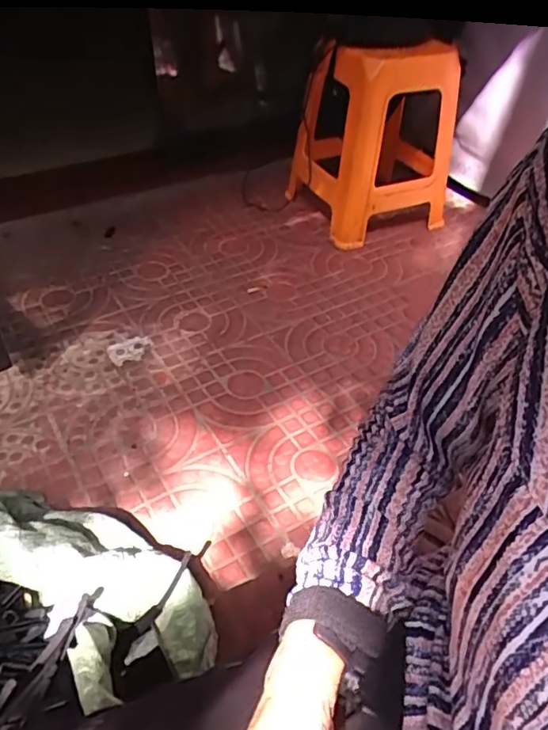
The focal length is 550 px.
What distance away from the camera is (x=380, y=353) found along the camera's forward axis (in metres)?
1.338

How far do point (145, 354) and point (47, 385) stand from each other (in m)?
0.225

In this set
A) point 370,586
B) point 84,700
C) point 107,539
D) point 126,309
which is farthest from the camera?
point 126,309

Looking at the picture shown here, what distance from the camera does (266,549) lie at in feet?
2.986

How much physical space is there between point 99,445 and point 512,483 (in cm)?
96.2

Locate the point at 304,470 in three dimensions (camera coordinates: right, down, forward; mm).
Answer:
(58, 200, 1043)

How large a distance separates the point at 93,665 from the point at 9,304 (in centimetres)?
101.5

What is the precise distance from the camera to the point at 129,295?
1506 millimetres

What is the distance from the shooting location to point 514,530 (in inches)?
8.48

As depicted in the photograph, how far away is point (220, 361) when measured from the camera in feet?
4.215

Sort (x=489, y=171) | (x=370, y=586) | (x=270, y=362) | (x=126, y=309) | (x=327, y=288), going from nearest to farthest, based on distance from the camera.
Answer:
(x=370, y=586) → (x=270, y=362) → (x=126, y=309) → (x=327, y=288) → (x=489, y=171)

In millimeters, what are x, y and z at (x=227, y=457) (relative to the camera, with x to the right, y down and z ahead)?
(-89, 176, 1056)

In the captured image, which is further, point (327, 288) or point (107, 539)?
point (327, 288)

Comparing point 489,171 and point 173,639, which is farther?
point 489,171

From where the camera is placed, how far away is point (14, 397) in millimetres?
1158

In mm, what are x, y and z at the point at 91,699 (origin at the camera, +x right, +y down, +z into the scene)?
(-206, 377, 623)

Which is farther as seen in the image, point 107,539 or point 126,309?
point 126,309

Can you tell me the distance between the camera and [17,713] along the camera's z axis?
63.7 cm

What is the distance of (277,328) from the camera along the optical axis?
1.410 meters

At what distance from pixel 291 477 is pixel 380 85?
1.136 meters

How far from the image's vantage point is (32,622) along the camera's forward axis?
72.5cm

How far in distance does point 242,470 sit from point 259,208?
121.8 cm

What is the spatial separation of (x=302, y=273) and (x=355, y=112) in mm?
478
